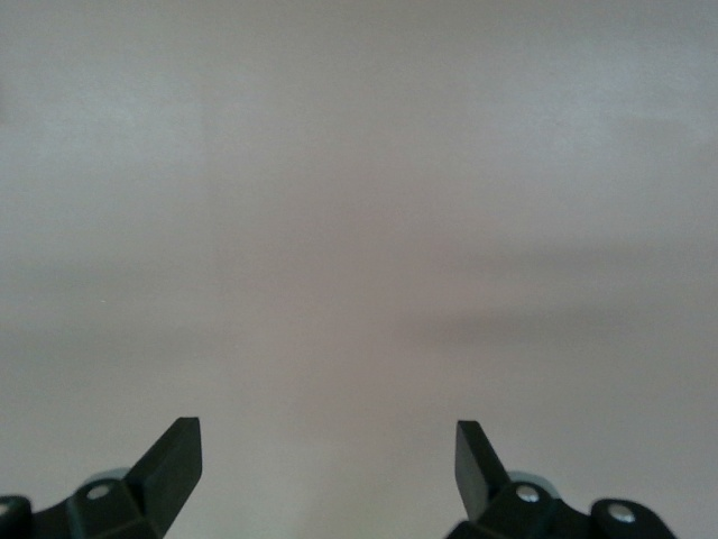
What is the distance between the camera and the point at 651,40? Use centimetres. approximately 47.0 cm
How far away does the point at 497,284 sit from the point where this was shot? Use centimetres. approximately 52.9 cm
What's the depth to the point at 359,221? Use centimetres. approximately 50.7 cm
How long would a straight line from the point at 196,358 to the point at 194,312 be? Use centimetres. approximately 6.1 cm
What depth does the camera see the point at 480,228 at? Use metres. approximately 0.512 m
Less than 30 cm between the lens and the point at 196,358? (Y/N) N
